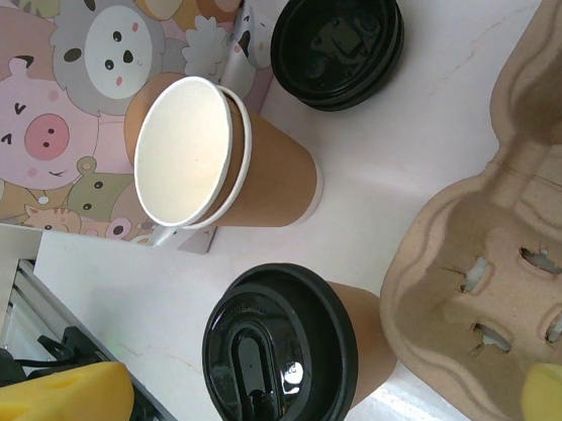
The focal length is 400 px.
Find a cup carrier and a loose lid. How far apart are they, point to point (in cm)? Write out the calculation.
Cup carrier: pixel (504, 252), depth ≈ 21.1 cm
Loose lid: pixel (340, 45), depth ≈ 27.2 cm
Offset in the image plane ≈ 16.5 cm
Depth offset = 27.2 - 21.1 = 6.1 cm
Total distance = √(offset in the image plane² + depth offset²) = √(16.5² + 6.1²) = 17.6 cm
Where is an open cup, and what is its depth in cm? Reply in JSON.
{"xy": [186, 151], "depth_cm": 22.6}
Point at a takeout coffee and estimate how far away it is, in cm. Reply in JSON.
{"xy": [284, 353], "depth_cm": 17.1}
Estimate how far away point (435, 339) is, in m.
0.200
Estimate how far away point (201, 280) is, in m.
0.365
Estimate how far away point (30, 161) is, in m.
0.221
